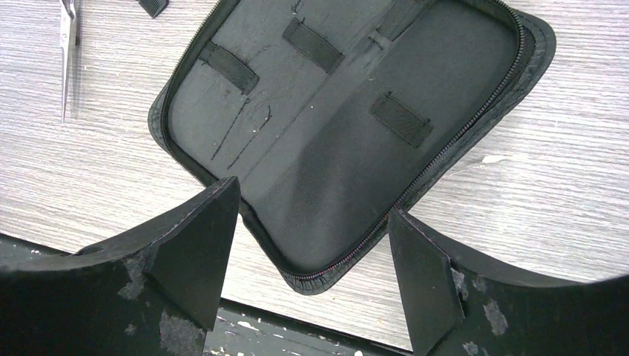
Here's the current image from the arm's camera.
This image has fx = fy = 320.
Q: The scissors right of the gripper?
A: no
Q: Operator question: is the black case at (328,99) on the right of the gripper?
A: yes
Q: If we only count the gripper's forward direction, how far is the scissors from the fingertips? [inches]
A: 7.4 inches from the fingertips.
